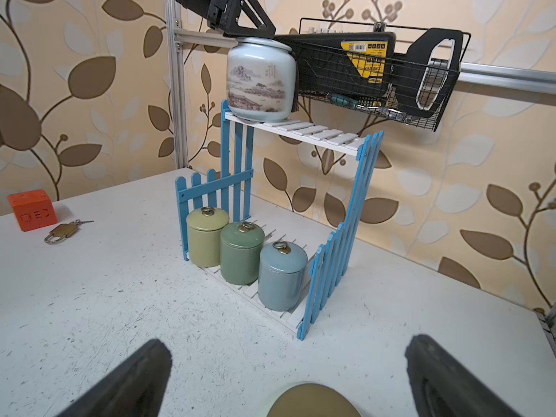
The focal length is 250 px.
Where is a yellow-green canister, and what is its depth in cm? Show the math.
Pixel: (206, 221)
Edge pixels: (199, 266), (209, 207)
Size in pixels = sqrt((209 - 199)^2 + (266 - 207)^2) = 60 px
Physical size ≈ 11.2 cm
Distance = focal length * physical size / size in pixels = 250 * 11.2 / 60 = 46.7 cm
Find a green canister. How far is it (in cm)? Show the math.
Pixel: (240, 236)
Edge pixels: (242, 222), (242, 284)
Size in pixels = 284 - 222 = 62 px
Physical size ≈ 11.0 cm
Distance = focal length * physical size / size in pixels = 250 * 11.0 / 62 = 44.4 cm
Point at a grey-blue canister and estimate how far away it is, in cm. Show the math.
Pixel: (282, 257)
Edge pixels: (275, 310), (286, 241)
Size in pixels = sqrt((286 - 275)^2 + (310 - 241)^2) = 70 px
Physical size ≈ 11.4 cm
Distance = focal length * physical size / size in pixels = 250 * 11.4 / 70 = 40.7 cm
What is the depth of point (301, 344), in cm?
39.8
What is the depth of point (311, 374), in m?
0.359
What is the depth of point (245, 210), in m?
0.652
